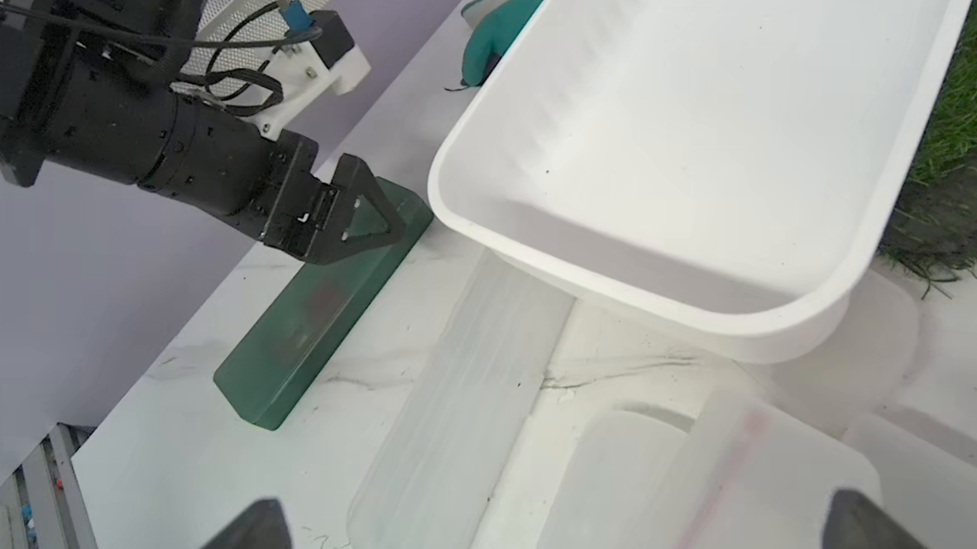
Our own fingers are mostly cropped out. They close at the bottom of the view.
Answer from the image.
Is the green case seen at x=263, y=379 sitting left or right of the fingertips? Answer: left
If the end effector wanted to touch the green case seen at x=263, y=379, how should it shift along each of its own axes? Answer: left by 8.4 inches / down by 7.9 inches / forward by 9.9 inches
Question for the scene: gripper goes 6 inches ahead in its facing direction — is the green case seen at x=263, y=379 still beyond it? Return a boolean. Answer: true
